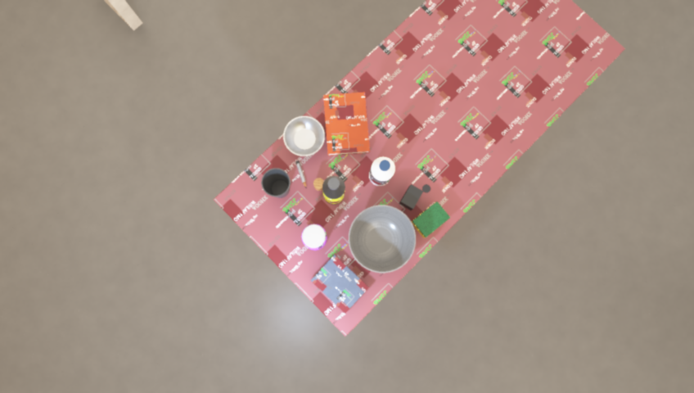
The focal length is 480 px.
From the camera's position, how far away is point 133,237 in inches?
85.78

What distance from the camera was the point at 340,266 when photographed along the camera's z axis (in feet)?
4.388

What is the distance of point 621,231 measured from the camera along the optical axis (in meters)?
2.245

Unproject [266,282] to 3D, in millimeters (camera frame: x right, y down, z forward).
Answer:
(-367, 390, 2166)

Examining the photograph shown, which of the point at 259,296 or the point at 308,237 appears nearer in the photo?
the point at 308,237

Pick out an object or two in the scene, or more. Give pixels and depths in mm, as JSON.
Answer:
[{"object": "jar", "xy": [314, 237], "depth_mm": 1256}, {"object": "sponge", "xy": [430, 219], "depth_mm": 1354}, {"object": "bottle", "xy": [333, 190], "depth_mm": 1233}, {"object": "book", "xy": [346, 124], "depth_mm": 1402}]

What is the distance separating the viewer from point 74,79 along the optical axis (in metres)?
2.278

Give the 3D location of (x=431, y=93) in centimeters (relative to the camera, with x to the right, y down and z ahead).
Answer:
(25.8, -31.2, 144.6)

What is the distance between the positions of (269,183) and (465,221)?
1180mm

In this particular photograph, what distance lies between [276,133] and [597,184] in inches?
61.13

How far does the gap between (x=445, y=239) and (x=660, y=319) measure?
1.053m

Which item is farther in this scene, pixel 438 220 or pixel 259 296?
pixel 259 296

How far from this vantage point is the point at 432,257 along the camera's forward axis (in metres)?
2.203

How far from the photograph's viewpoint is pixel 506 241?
222.3 centimetres

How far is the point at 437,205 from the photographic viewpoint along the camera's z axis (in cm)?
136.1

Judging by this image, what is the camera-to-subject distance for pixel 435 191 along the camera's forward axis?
4.601ft

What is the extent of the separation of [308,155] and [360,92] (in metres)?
0.247

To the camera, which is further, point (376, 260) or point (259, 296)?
point (259, 296)
